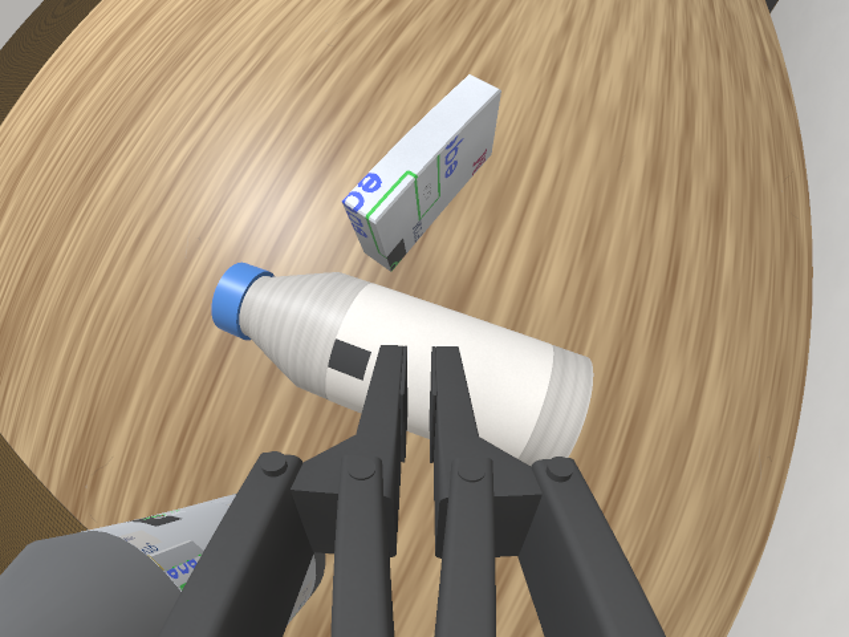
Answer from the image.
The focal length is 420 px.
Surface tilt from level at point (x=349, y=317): 12°
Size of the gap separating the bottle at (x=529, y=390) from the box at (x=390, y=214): 0.015 m
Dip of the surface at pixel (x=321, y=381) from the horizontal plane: 51°
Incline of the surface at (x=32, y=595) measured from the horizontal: 64°
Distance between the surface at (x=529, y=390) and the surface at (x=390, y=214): 0.078 m
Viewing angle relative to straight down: 15°
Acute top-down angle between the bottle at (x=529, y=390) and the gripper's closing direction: 19°
